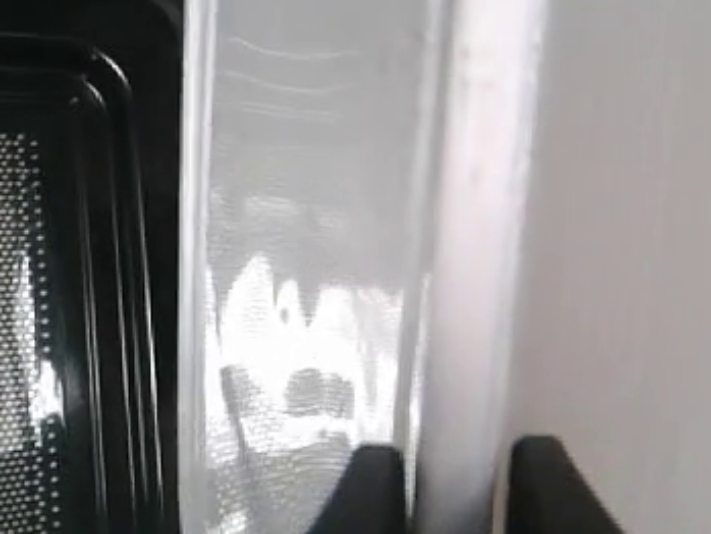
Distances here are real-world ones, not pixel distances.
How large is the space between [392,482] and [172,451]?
0.22m

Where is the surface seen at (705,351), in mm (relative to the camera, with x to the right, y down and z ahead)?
(59, 14, 164)

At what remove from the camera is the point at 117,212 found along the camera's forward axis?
326 millimetres

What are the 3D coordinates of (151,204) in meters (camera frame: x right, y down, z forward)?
(-0.063, -0.020, 0.324)

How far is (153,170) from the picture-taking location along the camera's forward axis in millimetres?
325

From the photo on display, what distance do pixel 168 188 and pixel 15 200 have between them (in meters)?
0.04

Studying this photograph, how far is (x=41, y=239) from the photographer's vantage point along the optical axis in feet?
1.05

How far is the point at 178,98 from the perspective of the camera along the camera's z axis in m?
0.33

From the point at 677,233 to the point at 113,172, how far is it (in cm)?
21.0

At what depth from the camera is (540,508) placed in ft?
0.32

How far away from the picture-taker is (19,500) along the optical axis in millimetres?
306

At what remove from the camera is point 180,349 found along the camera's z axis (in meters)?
0.32

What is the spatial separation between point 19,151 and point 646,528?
0.753 feet

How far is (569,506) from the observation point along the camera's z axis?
0.320 ft

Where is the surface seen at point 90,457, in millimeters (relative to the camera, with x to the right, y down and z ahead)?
(-79, 57, 315)

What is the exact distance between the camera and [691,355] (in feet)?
0.54

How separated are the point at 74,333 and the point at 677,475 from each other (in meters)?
0.21
